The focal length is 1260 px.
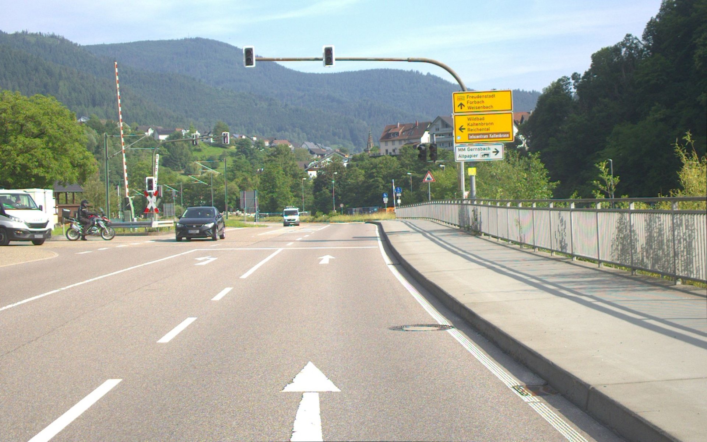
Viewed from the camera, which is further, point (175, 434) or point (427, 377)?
point (427, 377)

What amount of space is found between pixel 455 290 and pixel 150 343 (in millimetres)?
6859

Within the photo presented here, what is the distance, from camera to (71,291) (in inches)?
898

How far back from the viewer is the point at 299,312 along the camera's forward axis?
59.2 ft

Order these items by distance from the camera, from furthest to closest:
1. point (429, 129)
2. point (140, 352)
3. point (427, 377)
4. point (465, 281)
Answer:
point (429, 129)
point (465, 281)
point (140, 352)
point (427, 377)

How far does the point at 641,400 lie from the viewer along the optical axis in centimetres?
871

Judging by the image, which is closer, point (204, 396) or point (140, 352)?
point (204, 396)

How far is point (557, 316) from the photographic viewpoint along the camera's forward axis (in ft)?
48.6

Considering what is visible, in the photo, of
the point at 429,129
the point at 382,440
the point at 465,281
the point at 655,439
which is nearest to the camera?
the point at 655,439

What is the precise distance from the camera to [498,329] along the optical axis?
13852 millimetres

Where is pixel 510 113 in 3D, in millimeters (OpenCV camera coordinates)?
(5896, -3764, 46713)

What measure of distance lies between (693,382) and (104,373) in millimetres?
5233

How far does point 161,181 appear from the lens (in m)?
67.5

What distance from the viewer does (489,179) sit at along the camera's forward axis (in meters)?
48.6

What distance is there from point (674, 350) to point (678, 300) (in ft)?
16.2

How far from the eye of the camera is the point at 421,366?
1205cm

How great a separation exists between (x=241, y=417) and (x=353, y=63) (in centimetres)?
3876

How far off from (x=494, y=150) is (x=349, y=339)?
3285cm

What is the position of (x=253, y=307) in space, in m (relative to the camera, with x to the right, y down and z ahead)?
(-1.48, 1.36, 19.02)

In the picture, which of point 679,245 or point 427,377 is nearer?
point 427,377

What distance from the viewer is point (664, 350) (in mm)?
11136

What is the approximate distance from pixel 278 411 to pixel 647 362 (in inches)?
126

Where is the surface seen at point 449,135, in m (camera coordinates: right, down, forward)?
(3.67, -3.01, 47.07)
